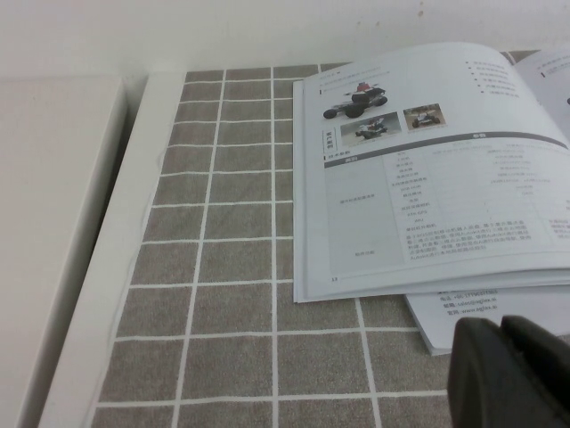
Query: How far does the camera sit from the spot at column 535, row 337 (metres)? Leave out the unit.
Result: 0.099
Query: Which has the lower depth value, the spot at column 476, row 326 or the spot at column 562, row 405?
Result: spot at column 562, row 405
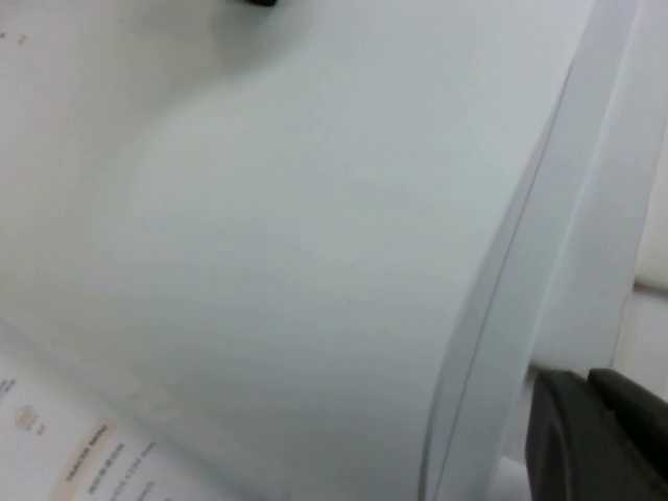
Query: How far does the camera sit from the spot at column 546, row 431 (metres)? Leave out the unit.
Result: 0.102
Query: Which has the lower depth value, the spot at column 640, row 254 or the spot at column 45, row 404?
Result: spot at column 640, row 254
